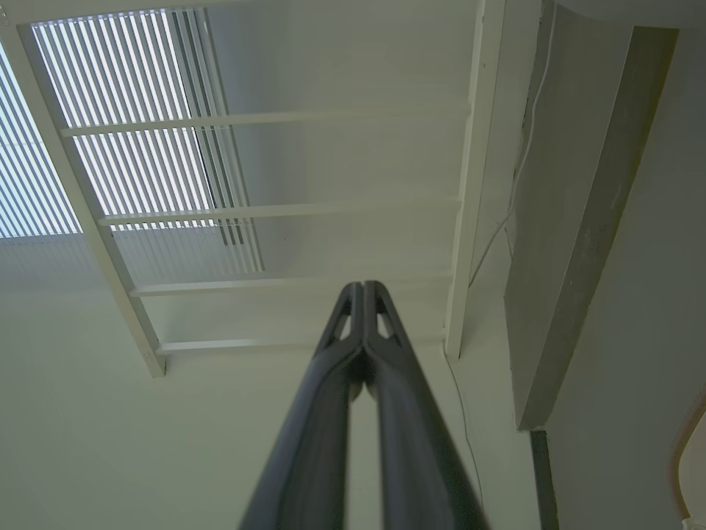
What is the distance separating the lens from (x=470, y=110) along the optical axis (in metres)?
0.679

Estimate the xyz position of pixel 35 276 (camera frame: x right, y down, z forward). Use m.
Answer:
(-1.033, 0.037, 1.134)

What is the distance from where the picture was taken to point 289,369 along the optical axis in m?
1.033

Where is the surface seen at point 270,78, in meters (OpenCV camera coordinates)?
(-0.195, -0.440, 0.842)

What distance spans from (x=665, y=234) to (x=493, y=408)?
2.051 ft

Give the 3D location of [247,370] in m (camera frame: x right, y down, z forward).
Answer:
(-0.303, 0.304, 1.035)

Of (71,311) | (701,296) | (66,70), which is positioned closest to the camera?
(701,296)

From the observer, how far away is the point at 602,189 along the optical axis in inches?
24.26

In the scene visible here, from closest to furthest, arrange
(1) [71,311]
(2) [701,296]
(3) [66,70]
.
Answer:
(2) [701,296]
(3) [66,70]
(1) [71,311]

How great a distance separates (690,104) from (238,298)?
1.080 metres

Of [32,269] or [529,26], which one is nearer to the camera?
[529,26]

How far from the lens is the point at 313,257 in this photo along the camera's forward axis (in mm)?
1076

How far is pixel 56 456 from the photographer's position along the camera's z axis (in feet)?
3.175

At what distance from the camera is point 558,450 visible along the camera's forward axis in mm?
904

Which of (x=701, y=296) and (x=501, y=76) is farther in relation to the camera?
(x=501, y=76)

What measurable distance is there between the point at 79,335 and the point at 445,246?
113.7 cm

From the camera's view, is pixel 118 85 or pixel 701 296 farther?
pixel 118 85

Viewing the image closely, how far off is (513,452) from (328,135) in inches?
37.99

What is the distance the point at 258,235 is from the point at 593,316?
2.793 ft

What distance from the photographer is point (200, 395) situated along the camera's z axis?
1015 millimetres

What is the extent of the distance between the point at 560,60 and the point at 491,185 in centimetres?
34.4

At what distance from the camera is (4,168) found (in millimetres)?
992

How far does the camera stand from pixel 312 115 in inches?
26.99
